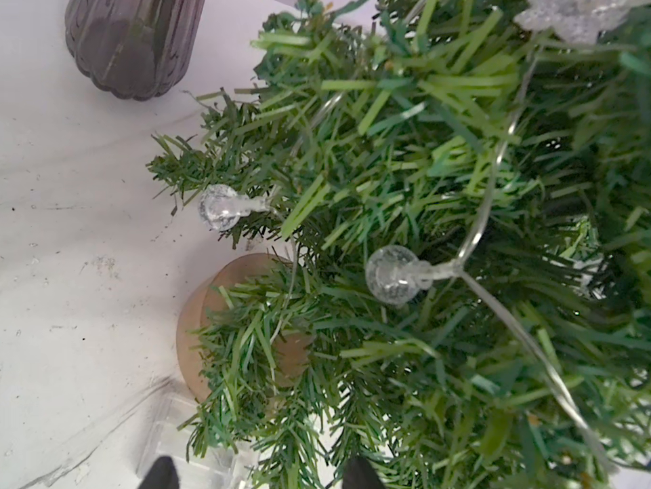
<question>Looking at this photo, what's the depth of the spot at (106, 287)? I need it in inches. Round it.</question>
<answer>The spot at (106, 287) sits about 12 inches away.</answer>
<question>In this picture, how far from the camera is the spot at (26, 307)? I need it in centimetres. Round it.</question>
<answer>Its depth is about 28 centimetres.</answer>
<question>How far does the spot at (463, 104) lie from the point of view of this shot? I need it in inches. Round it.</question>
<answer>5 inches, roughly.</answer>
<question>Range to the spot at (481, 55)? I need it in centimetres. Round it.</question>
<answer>The spot at (481, 55) sits about 12 centimetres away.</answer>
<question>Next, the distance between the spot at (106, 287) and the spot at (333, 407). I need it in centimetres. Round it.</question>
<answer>roughly 20 centimetres</answer>
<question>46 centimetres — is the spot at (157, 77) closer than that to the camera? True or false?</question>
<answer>true</answer>
